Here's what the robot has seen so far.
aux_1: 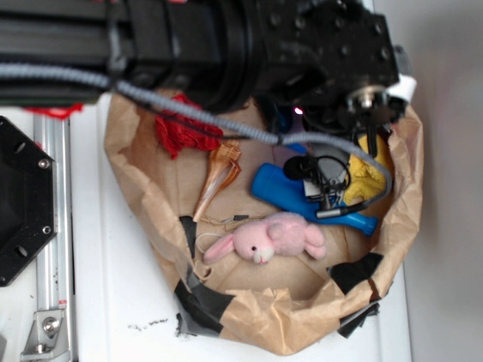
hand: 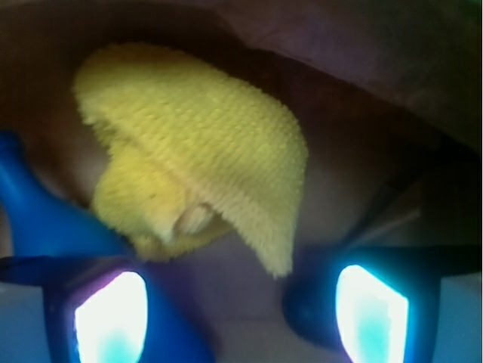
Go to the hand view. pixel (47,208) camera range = 2.7 inches
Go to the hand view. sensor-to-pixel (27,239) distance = 2.6 inches
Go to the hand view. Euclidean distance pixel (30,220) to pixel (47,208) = 0.2 inches
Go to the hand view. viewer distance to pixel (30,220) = 2.6 inches
